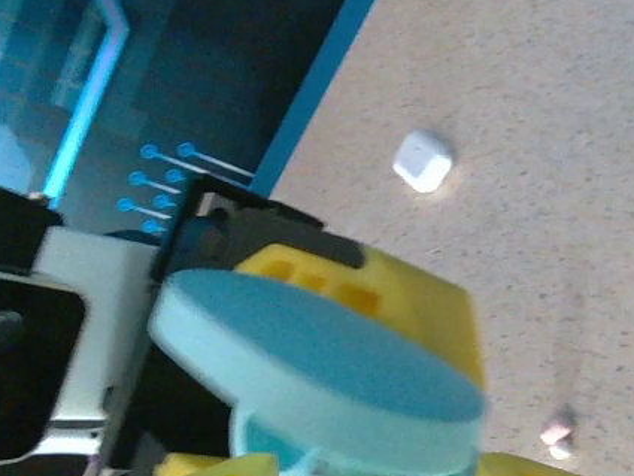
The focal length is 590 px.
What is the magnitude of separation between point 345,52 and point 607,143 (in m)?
0.366

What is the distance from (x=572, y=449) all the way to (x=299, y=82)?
1.805 feet

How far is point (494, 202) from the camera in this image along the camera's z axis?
17.54 inches

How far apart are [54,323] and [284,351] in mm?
77

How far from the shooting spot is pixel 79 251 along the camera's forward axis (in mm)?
158

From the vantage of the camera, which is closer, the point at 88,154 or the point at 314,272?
the point at 314,272

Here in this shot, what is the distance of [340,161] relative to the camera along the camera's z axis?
621 millimetres

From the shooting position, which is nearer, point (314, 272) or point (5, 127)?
point (314, 272)

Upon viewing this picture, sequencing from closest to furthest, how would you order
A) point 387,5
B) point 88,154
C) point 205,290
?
point 205,290 → point 387,5 → point 88,154

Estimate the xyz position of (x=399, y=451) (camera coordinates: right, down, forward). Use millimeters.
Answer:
(10, 27, 71)

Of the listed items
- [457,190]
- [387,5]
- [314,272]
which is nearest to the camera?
[314,272]

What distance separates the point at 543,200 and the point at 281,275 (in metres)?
0.327

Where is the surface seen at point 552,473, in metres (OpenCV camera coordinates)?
(0.033, 0.033, 0.077)

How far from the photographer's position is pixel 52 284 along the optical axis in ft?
0.436

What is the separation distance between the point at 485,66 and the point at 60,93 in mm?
441

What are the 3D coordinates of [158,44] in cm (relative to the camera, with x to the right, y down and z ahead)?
(-17.1, -21.1, 66.2)

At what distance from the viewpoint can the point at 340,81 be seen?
66.2 centimetres

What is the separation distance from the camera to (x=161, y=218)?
762 mm

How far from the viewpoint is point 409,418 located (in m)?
0.071

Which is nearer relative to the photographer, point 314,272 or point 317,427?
point 317,427

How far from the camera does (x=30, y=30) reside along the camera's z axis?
60.9cm

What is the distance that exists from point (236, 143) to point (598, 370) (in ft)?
1.750

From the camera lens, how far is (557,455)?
34.7 cm
